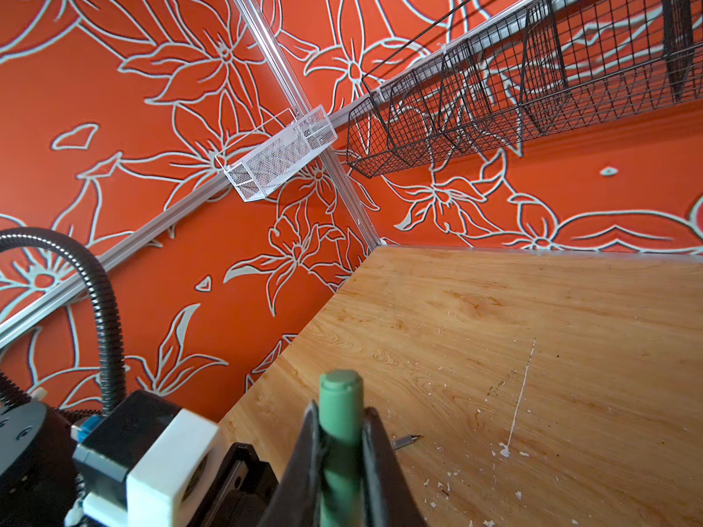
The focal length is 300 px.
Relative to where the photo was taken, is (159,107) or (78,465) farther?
(159,107)

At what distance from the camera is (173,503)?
0.107 metres

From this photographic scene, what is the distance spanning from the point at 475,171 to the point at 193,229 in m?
0.649

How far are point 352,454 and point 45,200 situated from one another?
0.755 meters

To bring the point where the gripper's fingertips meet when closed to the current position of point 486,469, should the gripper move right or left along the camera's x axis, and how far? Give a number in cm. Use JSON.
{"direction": "right", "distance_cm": 17.1}

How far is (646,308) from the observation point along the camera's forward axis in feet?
1.396

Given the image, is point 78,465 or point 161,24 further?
point 161,24

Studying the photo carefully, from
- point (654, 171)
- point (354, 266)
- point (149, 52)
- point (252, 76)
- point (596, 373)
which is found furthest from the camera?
point (354, 266)

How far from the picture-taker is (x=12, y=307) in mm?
520

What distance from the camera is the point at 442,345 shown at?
55.2 cm

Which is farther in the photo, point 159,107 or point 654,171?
point 159,107

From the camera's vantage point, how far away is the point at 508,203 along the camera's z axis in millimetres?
619

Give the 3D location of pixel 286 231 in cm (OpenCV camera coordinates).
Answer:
(-18.8, -8.7, 83.7)

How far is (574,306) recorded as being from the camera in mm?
480

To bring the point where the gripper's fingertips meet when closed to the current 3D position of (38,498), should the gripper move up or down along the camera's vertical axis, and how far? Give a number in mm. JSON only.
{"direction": "down", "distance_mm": 62}

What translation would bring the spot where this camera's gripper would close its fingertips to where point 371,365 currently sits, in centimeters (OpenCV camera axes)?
(4.2, 14.5, 50.8)

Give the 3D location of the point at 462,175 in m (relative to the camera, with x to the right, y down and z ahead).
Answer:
(0.241, -0.182, 0.651)

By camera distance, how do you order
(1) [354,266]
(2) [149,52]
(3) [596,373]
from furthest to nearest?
1. (1) [354,266]
2. (2) [149,52]
3. (3) [596,373]

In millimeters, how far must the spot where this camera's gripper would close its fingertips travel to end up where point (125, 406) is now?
98

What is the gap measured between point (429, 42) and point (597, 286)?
1.555 feet

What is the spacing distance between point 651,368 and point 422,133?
19.96 inches

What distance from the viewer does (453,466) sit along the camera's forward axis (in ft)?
1.307

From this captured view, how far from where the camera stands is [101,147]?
22.81 inches

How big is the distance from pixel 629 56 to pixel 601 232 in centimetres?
26.3

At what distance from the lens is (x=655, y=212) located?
1.530 feet

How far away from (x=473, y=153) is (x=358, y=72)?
303 millimetres

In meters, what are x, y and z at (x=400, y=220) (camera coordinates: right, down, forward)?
(0.143, -0.122, 0.881)
